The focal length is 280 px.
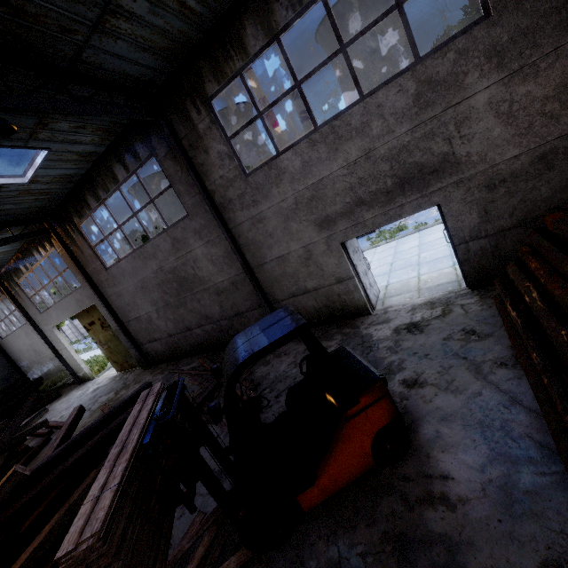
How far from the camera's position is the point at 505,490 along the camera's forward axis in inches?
119

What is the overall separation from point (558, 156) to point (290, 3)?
583 cm

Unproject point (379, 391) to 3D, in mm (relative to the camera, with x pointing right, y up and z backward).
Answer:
(1214, -1372, -3613)

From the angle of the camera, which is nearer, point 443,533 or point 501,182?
point 443,533

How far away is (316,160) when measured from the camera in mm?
6715

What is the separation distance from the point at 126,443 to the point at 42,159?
8.77 meters

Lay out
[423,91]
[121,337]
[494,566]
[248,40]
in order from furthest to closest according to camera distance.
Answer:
1. [121,337]
2. [248,40]
3. [423,91]
4. [494,566]

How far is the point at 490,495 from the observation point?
3043 millimetres

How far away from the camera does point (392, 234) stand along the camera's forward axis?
13500 millimetres

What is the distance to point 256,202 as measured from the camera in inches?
307

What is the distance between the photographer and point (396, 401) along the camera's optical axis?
477 centimetres

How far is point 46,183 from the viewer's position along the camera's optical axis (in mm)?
9492

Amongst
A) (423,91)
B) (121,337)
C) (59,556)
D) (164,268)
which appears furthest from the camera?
(121,337)

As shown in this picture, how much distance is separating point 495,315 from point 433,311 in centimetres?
128

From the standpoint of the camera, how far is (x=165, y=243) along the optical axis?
9844 mm

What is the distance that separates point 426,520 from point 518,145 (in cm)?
619

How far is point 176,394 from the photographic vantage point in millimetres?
4043

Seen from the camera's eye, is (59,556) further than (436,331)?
No

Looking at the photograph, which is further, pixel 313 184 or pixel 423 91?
pixel 313 184

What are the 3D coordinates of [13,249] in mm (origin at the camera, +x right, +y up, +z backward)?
(-13114, 1658, -13781)

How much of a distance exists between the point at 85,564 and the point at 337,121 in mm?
7561

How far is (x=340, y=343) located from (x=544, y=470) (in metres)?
4.50

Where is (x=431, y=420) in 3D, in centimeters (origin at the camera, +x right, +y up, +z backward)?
(216, -199, -416)
